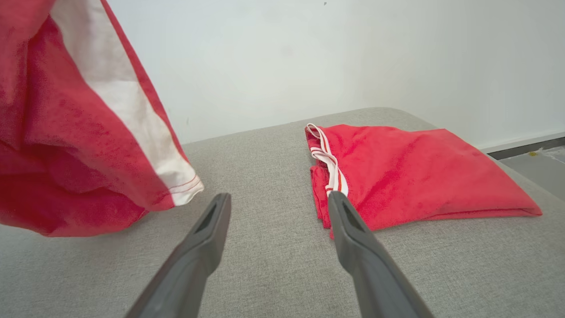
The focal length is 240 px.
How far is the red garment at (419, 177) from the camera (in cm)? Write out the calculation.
True size ≈ 20.8 cm
Endpoints: (311, 176), (512, 179)
Size in the image = sqrt((512 - 311)^2 + (179 - 176)^2) = 201 px
Depth = focal length * true size / size in the image = 240 * 20.8 / 201 = 24.8 cm
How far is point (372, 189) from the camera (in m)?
0.238
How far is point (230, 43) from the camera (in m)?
0.558
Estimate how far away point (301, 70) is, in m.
0.611
